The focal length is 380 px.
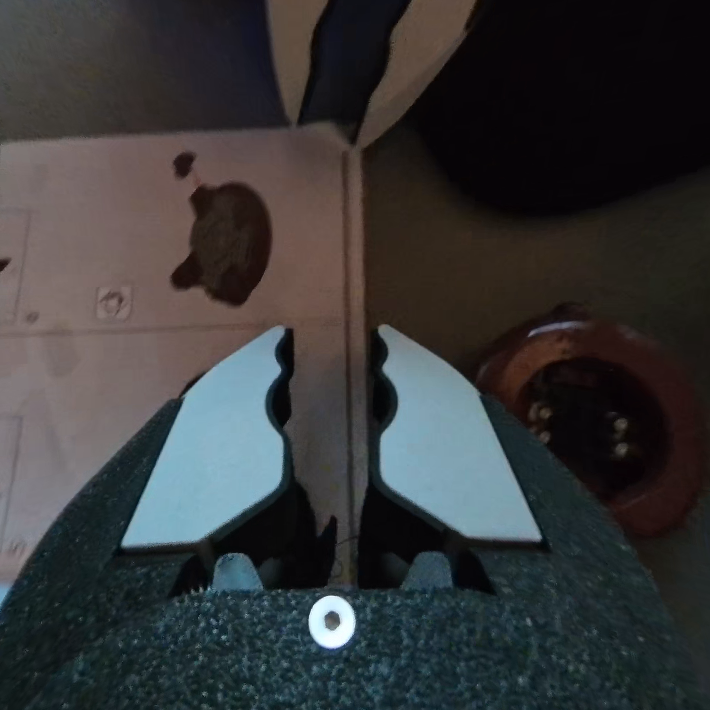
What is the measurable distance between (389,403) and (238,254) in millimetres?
109

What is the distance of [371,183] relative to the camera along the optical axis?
6.86 inches

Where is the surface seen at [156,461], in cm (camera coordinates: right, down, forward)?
(-4.1, 2.2, 7.5)

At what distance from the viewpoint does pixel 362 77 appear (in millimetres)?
184

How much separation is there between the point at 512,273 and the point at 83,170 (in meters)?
0.20

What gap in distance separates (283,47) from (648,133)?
146 millimetres

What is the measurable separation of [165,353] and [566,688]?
161 mm

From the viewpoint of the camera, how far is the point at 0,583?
0.14 metres

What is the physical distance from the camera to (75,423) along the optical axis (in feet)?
0.50

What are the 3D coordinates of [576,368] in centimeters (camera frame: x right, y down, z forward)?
(7.8, 0.5, 14.0)

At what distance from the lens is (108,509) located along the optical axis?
6.6cm

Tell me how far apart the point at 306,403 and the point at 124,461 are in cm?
8.5

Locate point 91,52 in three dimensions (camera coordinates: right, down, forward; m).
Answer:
(-0.134, -0.153, 0.187)

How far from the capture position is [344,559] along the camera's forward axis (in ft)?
0.48

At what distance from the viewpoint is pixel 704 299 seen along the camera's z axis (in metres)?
0.17

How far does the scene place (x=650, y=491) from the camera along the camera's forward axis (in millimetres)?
127

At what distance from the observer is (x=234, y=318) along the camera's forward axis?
163mm

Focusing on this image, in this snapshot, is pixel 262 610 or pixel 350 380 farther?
pixel 350 380

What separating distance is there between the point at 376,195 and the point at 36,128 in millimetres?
171
